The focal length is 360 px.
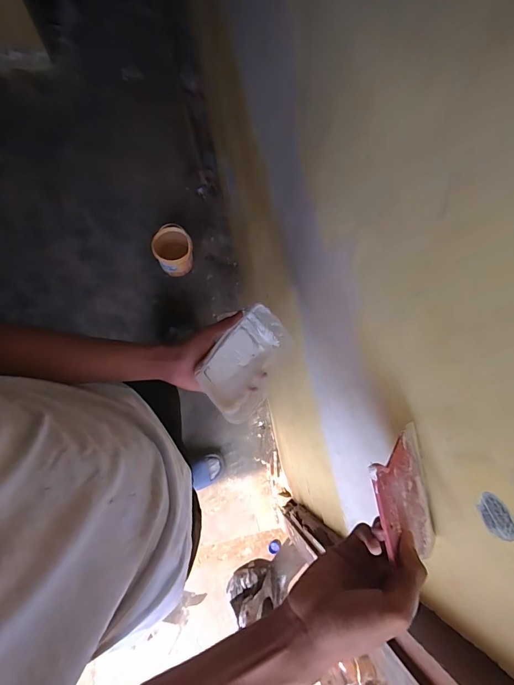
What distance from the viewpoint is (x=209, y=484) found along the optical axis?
1321 mm

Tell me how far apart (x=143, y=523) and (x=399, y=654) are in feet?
0.992

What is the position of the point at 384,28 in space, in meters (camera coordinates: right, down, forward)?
(0.225, -0.552, 0.637)

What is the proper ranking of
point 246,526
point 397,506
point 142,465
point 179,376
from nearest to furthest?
1. point 397,506
2. point 142,465
3. point 179,376
4. point 246,526

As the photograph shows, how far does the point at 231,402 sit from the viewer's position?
570mm

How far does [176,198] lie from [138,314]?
0.572 meters

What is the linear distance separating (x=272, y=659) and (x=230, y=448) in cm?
113.1

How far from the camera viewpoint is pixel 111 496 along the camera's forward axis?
33.7 cm

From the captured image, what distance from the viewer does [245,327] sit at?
0.603 meters

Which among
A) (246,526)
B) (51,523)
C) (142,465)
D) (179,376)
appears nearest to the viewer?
(51,523)

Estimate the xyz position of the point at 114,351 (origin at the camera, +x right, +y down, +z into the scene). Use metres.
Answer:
(-0.190, 0.012, 0.485)

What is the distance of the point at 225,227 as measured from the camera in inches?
62.69

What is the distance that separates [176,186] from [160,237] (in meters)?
0.376

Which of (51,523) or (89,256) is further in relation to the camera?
(89,256)

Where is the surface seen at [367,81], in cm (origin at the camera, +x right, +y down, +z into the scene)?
(21.9, -51.7, 71.8)

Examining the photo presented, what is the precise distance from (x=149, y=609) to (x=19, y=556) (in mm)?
237

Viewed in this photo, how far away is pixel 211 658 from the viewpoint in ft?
1.006

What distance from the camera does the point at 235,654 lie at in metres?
0.299

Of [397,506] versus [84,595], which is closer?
[84,595]

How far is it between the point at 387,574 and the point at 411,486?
0.079 m

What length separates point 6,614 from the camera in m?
0.207

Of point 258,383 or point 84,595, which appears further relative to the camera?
point 258,383

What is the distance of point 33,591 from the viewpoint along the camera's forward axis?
0.753 feet
